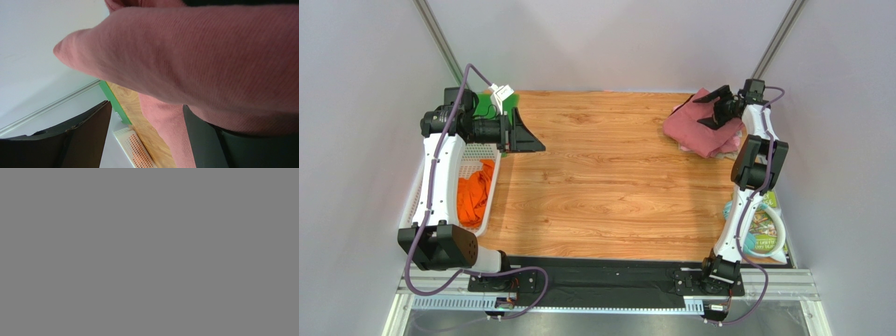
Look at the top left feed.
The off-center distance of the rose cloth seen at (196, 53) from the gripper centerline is 0.8 inches to the right.
